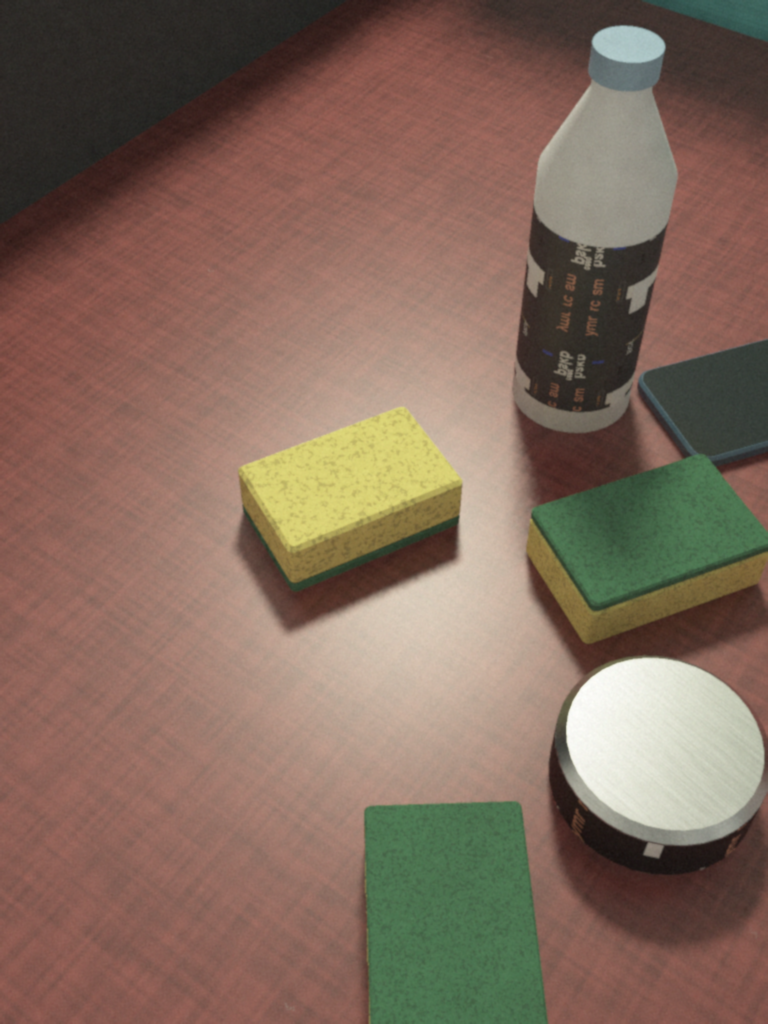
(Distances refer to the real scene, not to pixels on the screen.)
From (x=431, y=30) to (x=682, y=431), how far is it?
0.442m

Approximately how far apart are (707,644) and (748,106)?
46.3cm

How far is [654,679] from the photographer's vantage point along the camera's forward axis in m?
0.501

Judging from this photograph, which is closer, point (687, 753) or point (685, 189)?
point (687, 753)

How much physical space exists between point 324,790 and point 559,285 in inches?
10.07

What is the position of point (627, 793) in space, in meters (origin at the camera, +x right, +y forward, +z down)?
(0.093, 0.468, 0.107)

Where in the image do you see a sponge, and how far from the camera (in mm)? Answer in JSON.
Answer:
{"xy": [646, 547], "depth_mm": 551}

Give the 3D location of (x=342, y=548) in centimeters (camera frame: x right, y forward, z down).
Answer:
(-1.9, 56.6, 1.7)

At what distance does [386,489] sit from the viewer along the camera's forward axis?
57.2cm

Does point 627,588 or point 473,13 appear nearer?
point 627,588

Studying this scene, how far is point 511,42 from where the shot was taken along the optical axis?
2.966 ft

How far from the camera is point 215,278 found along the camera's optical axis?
2.372 ft

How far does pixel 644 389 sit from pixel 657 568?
0.471 ft

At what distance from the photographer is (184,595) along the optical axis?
571mm

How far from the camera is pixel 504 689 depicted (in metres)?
0.539

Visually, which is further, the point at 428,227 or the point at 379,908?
the point at 428,227

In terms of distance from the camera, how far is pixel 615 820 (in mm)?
463

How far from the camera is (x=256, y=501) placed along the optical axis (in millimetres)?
570
